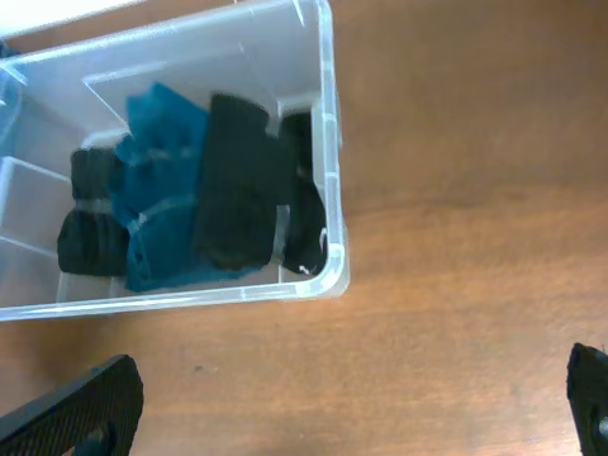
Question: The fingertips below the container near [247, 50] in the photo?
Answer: Yes.

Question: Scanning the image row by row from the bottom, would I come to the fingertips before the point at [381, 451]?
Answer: No.

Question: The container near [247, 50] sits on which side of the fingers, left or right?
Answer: For the container near [247, 50], it's left.

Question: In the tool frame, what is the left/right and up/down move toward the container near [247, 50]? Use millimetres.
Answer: Move the gripper 94 millimetres left and 61 millimetres up.

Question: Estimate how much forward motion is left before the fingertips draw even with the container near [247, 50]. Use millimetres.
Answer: Still 390 millimetres.

